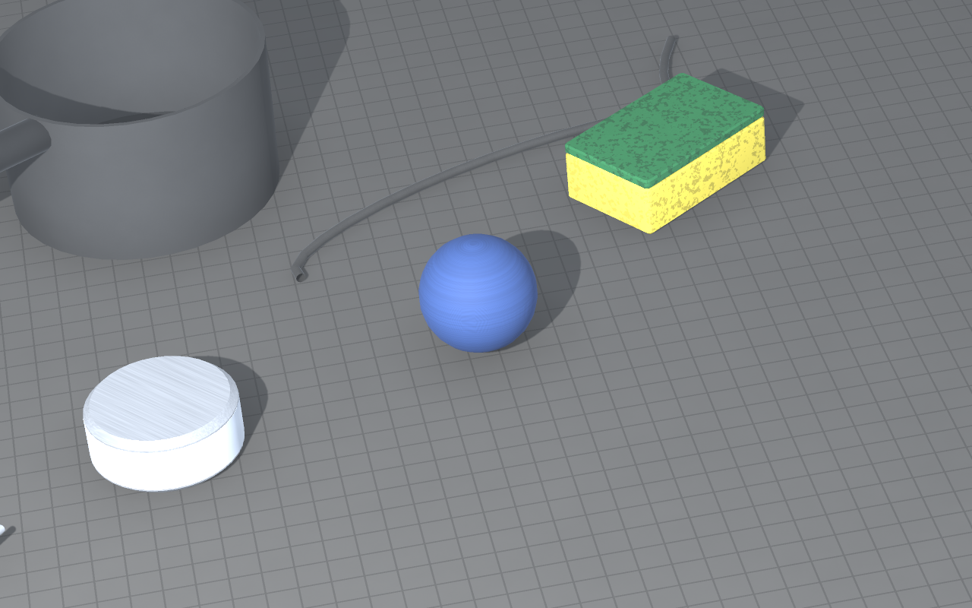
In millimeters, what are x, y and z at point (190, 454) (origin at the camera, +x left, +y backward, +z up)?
(158, -1724, -81)

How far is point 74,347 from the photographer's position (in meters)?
1.856

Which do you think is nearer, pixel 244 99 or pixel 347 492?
pixel 347 492

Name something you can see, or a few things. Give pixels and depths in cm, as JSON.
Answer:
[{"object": "sponge", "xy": [665, 152], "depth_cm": 190.4}, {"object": "can", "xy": [164, 424], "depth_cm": 172.9}]

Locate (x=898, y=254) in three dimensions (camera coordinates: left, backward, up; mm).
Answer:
(-239, -1866, 29)

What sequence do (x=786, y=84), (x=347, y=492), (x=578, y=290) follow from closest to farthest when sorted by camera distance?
(x=347, y=492)
(x=578, y=290)
(x=786, y=84)

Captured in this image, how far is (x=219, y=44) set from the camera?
201.2cm

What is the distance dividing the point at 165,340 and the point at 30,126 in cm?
15.0

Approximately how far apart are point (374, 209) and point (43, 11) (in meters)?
0.245

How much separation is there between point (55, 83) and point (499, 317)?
15.48 inches

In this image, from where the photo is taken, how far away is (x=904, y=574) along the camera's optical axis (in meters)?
1.632

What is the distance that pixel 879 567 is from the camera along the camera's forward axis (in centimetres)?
163.8

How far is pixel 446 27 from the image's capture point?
2123mm

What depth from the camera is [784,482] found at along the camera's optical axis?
5.582 ft

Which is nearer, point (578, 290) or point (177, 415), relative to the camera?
point (177, 415)

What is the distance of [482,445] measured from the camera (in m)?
1.749

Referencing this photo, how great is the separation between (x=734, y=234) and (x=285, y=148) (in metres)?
0.302

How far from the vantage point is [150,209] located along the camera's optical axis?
1907 millimetres
